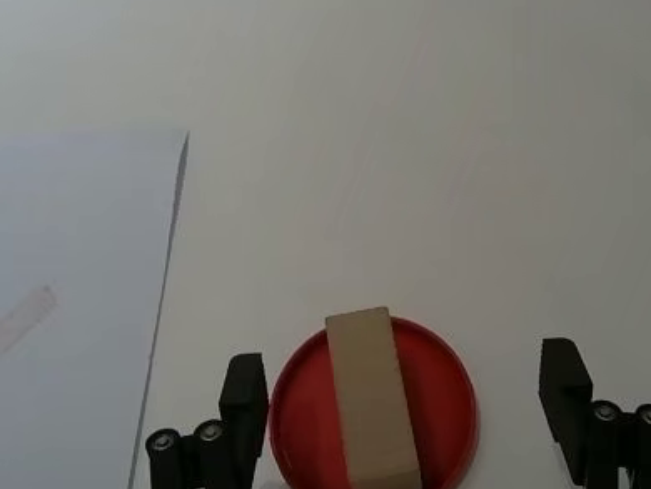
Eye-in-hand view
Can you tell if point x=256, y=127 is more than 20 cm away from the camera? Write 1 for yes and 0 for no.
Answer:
1
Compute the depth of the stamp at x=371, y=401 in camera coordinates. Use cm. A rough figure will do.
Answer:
Approx. 19 cm
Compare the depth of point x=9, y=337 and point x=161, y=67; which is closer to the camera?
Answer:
Point x=9, y=337
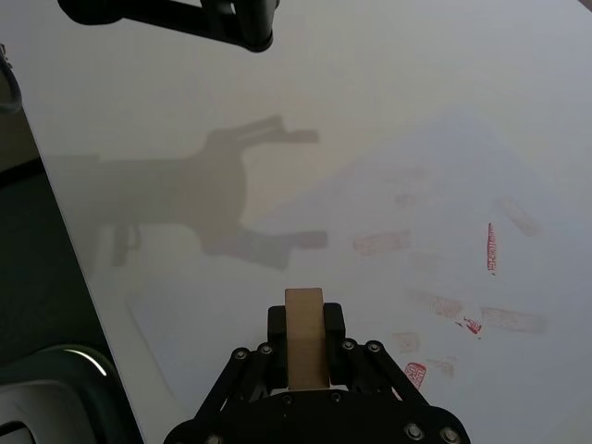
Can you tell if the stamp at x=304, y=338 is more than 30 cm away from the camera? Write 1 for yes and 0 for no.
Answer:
0
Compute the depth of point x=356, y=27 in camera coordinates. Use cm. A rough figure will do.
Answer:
Approx. 34 cm
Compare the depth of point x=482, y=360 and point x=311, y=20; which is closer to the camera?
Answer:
Point x=482, y=360
